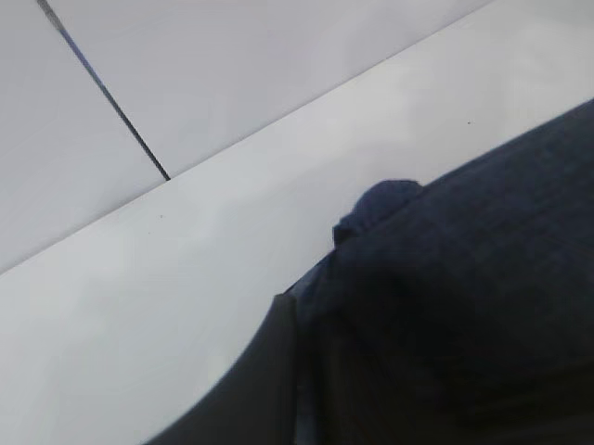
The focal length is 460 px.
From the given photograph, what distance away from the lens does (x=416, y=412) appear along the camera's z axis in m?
0.069

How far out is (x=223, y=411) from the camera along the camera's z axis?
0.069m

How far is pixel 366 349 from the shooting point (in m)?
0.089

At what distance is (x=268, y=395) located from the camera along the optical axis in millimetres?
73

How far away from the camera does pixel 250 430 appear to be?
2.49 inches

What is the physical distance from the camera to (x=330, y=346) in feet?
0.294

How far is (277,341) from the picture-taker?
9.1cm

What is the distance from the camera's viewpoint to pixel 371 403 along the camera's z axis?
71 mm

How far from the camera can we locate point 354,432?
0.063 meters
